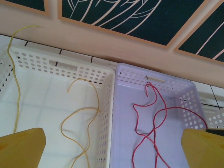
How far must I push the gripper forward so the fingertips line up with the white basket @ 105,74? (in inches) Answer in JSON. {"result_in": 10}
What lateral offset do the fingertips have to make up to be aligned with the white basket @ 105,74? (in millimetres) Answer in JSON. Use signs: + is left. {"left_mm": 18}
